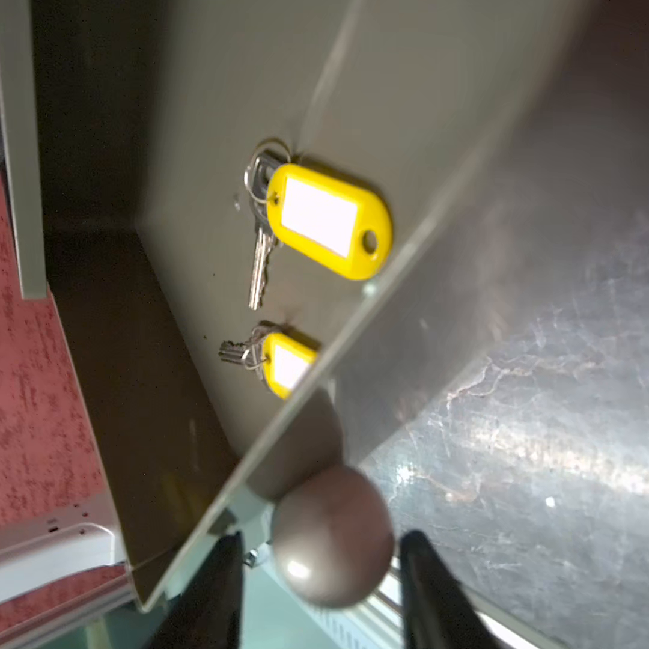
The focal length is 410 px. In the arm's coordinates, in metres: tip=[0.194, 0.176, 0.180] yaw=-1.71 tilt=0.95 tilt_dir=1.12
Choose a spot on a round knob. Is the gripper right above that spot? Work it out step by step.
Round knob: pixel (332, 538)
Going straight down, the gripper lands at: (605, 395)
Gap right in the picture: about 0.010 m (measured parallel to the ground, though from here the point appears left of the landing spot)
Gap up in the picture: about 0.015 m (measured parallel to the ground, though from here the point appears below the landing spot)
Picture right, in the arm's axes = (cos(yaw), sin(yaw)) = (cos(-1.71), sin(-1.71)) = (-0.139, -0.990)
Picture up, in the arm's axes = (-sin(yaw), cos(yaw)) = (0.990, -0.139)
Move = gap right * picture right + gap up * picture up = 0.010 * (-0.139, -0.990) + 0.015 * (0.990, -0.139) = (0.013, -0.012) m
Goal = tip + move = (0.194, 0.176) + (0.013, -0.012) = (0.207, 0.164) m
Distance to move = sqrt(0.013^2 + (-0.012)^2) = 0.018 m
Lined up (within 0.02 m)? 0.018 < 0.02, so yes
